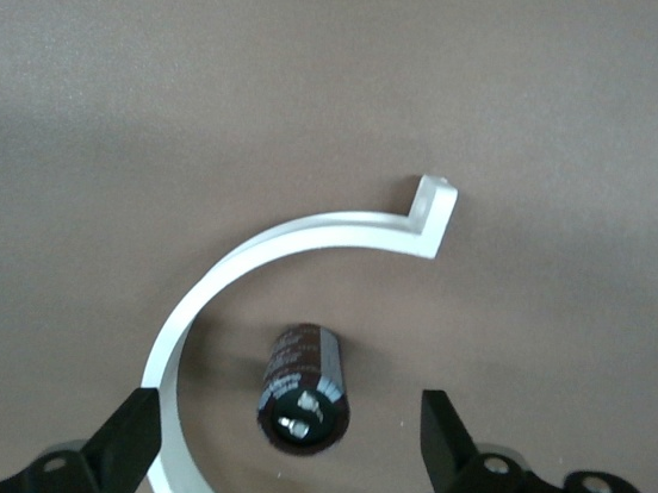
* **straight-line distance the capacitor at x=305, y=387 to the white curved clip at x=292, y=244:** 4.6 centimeters.
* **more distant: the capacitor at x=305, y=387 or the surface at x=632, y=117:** The surface at x=632, y=117.
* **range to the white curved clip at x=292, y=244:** 15.3 centimeters.
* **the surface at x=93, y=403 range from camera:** 19.1 centimeters.
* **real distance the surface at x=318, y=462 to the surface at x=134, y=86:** 17.0 centimeters.
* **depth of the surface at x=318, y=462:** 19.9 centimeters.
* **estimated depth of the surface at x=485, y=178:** 17.6 centimeters.
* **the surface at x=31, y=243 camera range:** 17.8 centimeters.
